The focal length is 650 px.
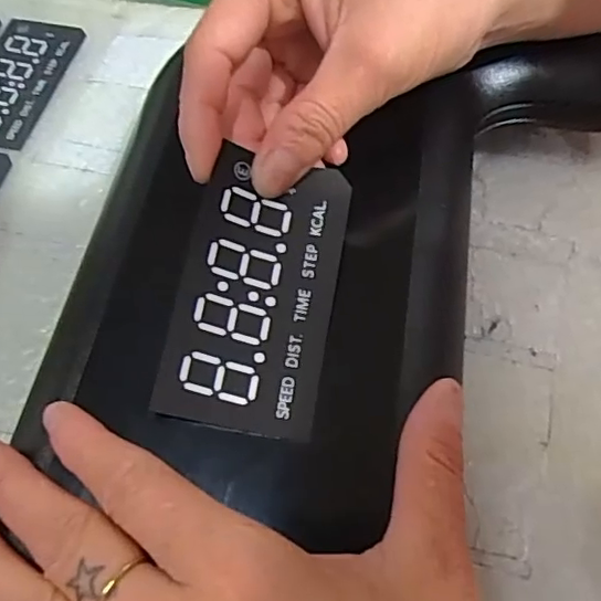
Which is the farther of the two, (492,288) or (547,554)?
(492,288)

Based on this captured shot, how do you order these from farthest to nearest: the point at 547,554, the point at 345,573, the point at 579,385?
the point at 579,385, the point at 547,554, the point at 345,573

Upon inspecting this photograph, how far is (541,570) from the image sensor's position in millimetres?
221

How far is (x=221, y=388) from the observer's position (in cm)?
19.9

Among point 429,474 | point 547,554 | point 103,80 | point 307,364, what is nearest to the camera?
point 429,474

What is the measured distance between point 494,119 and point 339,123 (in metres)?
0.102

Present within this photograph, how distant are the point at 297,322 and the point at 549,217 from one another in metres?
0.140

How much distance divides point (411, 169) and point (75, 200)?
6.18 inches

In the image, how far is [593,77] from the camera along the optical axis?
0.938 feet

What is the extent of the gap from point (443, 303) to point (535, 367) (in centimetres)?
5.8

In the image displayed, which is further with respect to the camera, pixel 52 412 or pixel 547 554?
pixel 547 554

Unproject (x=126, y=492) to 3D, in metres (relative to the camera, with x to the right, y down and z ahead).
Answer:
(-0.045, 0.049, 0.164)

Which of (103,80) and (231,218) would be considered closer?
(231,218)

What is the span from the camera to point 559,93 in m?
0.282

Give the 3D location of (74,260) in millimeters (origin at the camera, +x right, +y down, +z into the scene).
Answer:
(-101, -18, 284)

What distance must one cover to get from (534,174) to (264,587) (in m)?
0.228

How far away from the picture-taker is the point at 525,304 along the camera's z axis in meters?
0.266

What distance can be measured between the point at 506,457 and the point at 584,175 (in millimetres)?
141

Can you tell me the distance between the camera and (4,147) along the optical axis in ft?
1.029

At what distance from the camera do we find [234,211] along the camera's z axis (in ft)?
0.704

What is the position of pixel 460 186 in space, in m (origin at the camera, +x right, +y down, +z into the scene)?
(0.065, -0.047, 0.265)

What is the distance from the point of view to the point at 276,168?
21.2 centimetres

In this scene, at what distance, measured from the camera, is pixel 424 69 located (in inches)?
8.30
